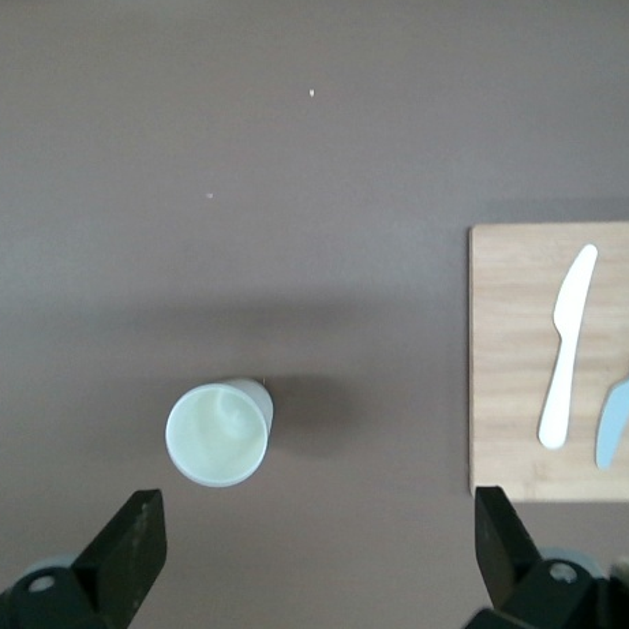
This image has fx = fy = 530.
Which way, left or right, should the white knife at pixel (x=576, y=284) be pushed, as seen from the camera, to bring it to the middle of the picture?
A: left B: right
A

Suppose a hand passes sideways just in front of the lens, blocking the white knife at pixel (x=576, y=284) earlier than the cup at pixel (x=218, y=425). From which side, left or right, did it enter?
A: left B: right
B

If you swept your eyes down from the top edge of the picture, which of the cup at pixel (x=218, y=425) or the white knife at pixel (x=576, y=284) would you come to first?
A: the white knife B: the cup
A

